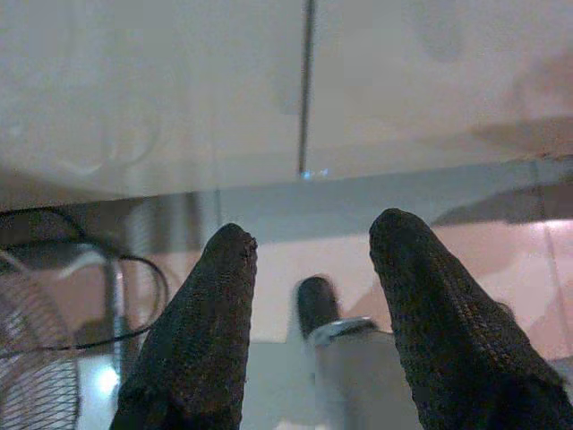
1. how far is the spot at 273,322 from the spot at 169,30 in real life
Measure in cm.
roughly 51.6 cm
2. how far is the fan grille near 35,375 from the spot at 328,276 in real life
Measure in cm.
roughly 49.0 cm
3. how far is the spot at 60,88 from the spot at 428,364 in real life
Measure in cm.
roughly 25.7 cm
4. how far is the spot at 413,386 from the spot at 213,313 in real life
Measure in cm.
roughly 4.5 cm
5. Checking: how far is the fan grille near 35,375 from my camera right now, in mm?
I'd say 566 mm.
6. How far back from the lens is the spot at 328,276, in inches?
Looks like 24.6 in.
